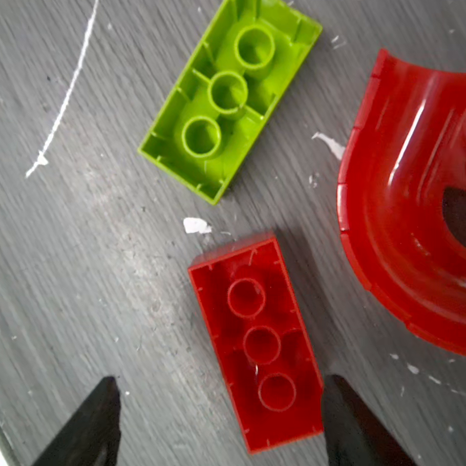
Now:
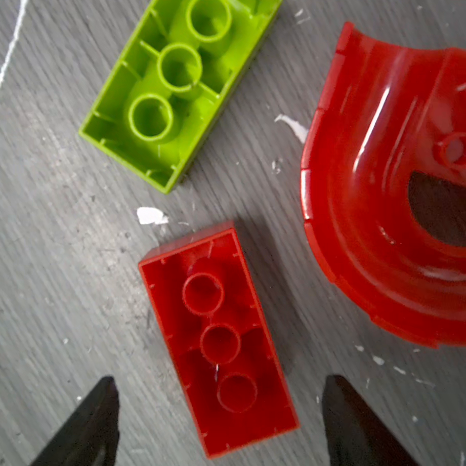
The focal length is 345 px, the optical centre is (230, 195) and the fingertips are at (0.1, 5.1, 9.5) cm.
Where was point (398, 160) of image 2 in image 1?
[432, 175]
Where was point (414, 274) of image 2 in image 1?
[449, 285]
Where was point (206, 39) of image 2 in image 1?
[251, 67]
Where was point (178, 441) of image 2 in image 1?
[218, 438]
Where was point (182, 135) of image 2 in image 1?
[227, 152]
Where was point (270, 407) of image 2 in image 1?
[307, 408]
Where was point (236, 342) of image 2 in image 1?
[277, 344]
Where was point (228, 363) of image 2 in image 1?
[268, 364]
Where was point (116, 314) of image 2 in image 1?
[162, 315]
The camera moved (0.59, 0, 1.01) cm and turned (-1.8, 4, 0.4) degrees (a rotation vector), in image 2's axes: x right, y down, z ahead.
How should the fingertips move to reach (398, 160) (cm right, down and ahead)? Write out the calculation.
Match in image 1: (432, 175)
Lens distortion: small
With the camera's turn undone = (432, 175) rotated by (1.8, -4, -0.4) degrees = (401, 164)
Parallax in y = 164 - 160 = 4 px, too small to triangulate
Depth ~ 9.9 cm
Right of the camera = (x - centre x) * depth / focal length = (398 - 230) * 9.9 / 345 = 4.8 cm
Down from the camera = (y - centre y) * depth / focal length = (160 - 195) * 9.9 / 345 = -1.0 cm
From the fingertips = (right, down, depth) - fingertips = (4.8, -1.0, 9.9) - (0.1, 5.1, 9.5) = (4.7, -6.1, 0.4) cm
Between the fingers? no
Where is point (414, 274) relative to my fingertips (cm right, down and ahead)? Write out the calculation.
Match in image 1: (449, 285)
Lens distortion: small
With the camera's turn undone = (449, 285) rotated by (1.8, -4, -0.4) degrees = (416, 269)
Parallax in y = 269 - 274 = -5 px, too small to triangulate
Depth ~ 10.7 cm
Right of the camera ~ 5.7 cm
Down from the camera ~ 2.3 cm
From the fingertips = (right, down, depth) - fingertips = (5.7, 2.3, 10.7) - (0.1, 5.1, 9.5) = (5.6, -2.8, 1.2) cm
Between the fingers? no
